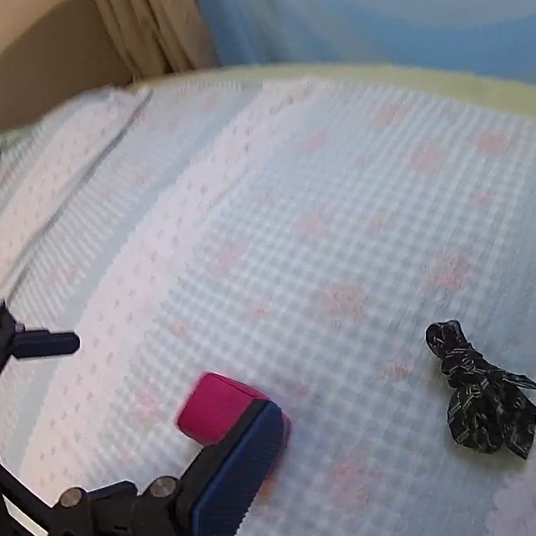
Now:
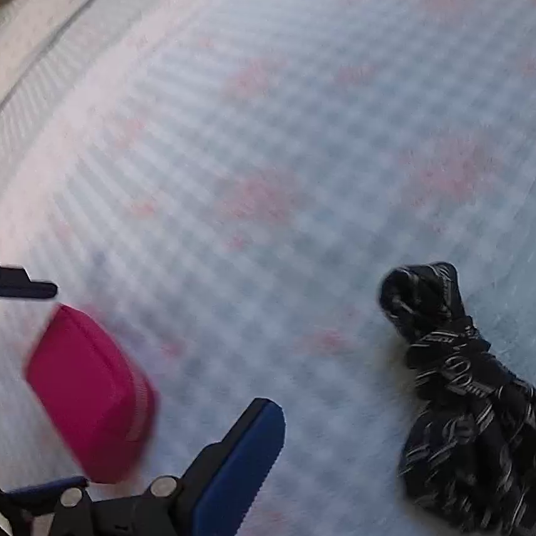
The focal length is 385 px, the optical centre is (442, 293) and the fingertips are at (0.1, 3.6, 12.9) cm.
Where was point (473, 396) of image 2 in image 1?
[477, 374]
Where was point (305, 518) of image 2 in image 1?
[397, 471]
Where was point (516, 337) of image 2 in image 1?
[495, 352]
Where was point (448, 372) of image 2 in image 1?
[463, 365]
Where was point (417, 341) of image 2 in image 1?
[446, 355]
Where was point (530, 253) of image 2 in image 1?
[496, 310]
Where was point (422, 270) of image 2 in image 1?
[444, 323]
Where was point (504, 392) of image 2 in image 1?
[492, 372]
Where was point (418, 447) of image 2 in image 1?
[454, 406]
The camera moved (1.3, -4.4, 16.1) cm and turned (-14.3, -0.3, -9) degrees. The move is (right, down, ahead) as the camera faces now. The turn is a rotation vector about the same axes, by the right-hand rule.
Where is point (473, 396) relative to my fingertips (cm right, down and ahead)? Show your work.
Same point in image 1: (477, 374)
Lens distortion: small
Corrected for the turn = (477, 374) rotated by (14.3, 0.3, 9) degrees = (473, 282)
Shift in y = 282 - 396 = -114 px
Pixels from centre = 282 - 293 = -11 px
Depth = (focal length × move down - pixels from centre × move ahead) / shift = (385 × (-4.4) - (-11) × 16.1) / (-114) = (-1694 - (-177.1)) / (-114) = -1516.9 / (-114) = 13.3 cm
Right of the camera = (x - centre x) × depth / focal length = (473 - 442) × 13.3 / 385 = 1.1 cm
Down from the camera = (y - centre y) × depth / focal length = (396 - 293) × 13.3 / 385 = 3.6 cm
From the fingertips = (right, down, depth) - fingertips = (1.1, 3.6, 13.3) - (0.1, 3.6, 12.9) = (1.0, 0.0, 0.4) cm
Would closing now pinch that exact spot? yes
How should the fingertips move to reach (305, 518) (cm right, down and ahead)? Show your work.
Same point in image 1: (397, 471)
Lens distortion: too large to triangulate
Estimated depth ≈ 14.9 cm
Right of the camera ≈ -6.4 cm
Down from the camera ≈ 10.5 cm
From the fingertips = (right, down, depth) - fingertips = (-6.4, 10.5, 14.9) - (0.1, 3.6, 12.9) = (-6.5, 6.9, 2.0) cm
Would closing now pinch that exact spot? no
